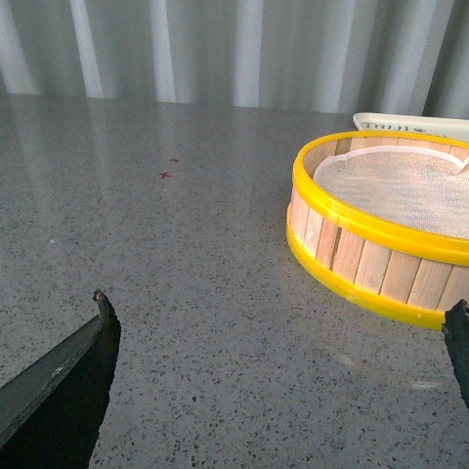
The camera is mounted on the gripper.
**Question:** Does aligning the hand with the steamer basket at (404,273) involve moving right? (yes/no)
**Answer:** Yes.

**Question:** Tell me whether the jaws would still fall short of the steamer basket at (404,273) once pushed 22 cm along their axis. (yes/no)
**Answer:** No.

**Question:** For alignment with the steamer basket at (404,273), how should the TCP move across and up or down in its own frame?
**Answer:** Right: 9.2 cm, down: 7.0 cm.

